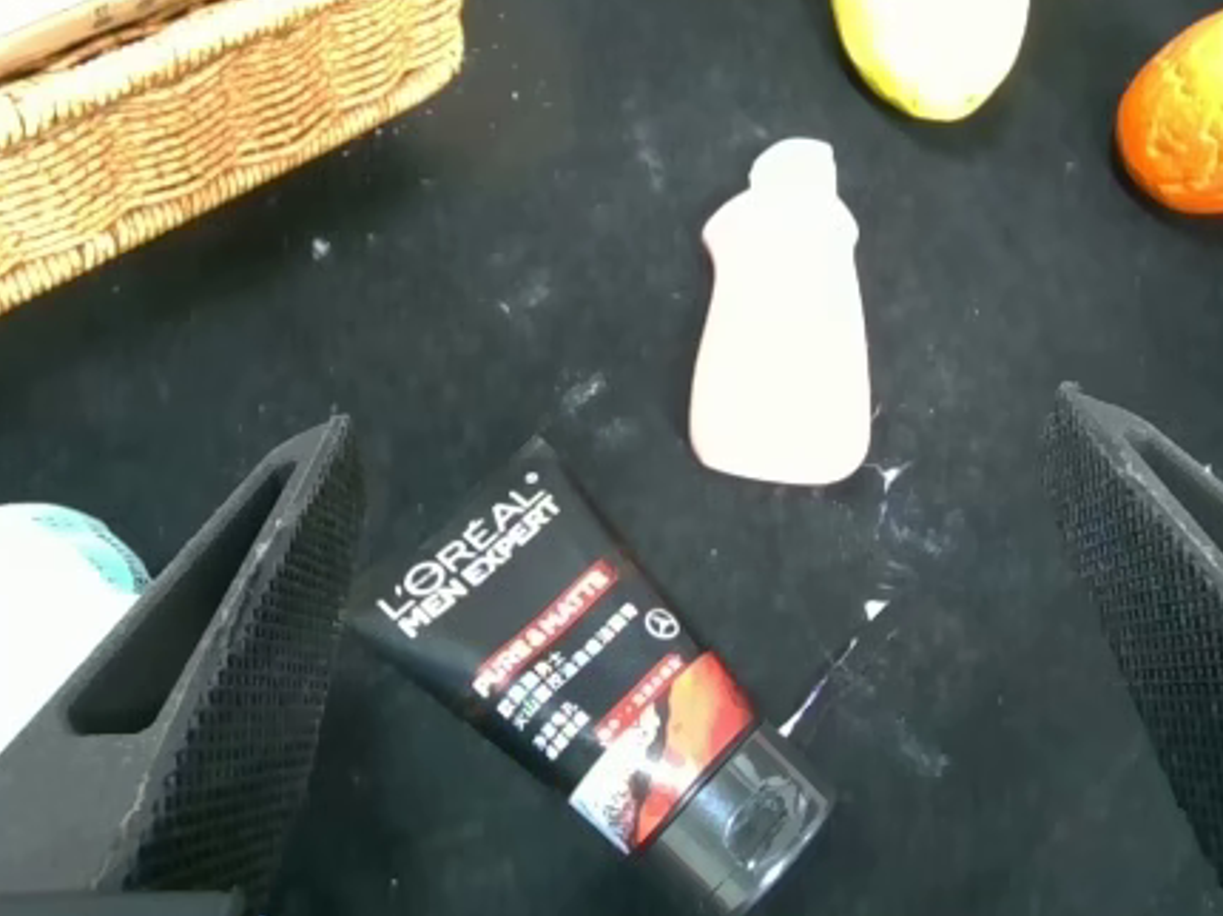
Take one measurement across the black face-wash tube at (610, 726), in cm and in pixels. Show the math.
True span: about 12.2 cm
Edge pixels: (445, 528), (755, 899)
Span in the image = sqrt((755 - 445)^2 + (899 - 528)^2) = 483 px
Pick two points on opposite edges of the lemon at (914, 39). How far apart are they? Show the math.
True span: about 6.3 cm
Edge pixels: (843, 39), (1022, 39)
Span in the image = 1022 - 843 = 179 px
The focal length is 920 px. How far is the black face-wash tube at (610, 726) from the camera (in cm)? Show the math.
Distance from the camera = focal length * true span / span in the image = 920 * 12.2 / 483 = 23.2 cm
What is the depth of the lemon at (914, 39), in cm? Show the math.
Distance from the camera = focal length * true span / span in the image = 920 * 6.3 / 179 = 32.4 cm
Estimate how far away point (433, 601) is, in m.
0.239
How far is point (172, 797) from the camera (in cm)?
7.0
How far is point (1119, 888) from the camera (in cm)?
27.8
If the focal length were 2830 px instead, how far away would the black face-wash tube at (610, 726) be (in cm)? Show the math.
Distance from the camera = focal length * true span / span in the image = 2830 * 12.2 / 483 = 71.5 cm
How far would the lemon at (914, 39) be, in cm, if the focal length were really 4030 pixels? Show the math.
Distance from the camera = focal length * true span / span in the image = 4030 * 6.3 / 179 = 141.8 cm
